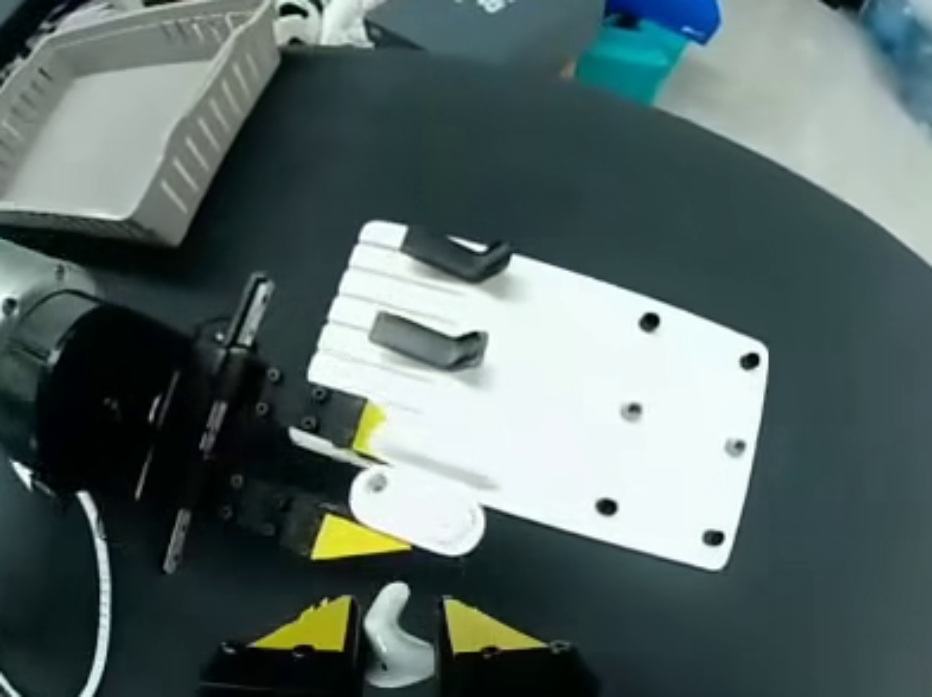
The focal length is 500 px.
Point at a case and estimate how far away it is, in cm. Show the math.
Pixel: (430, 515)
Edge pixels: (352, 488), (481, 528)
Span in the image = √((481 − 352)² + (528 − 488)²) = 135 px
Actual span ≈ 4.9 cm
Distance = focal length × actual span / span in the image = 500 × 4.9 / 135 = 18.1 cm
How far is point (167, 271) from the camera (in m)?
0.352
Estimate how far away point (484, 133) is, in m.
0.337
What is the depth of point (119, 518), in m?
0.193
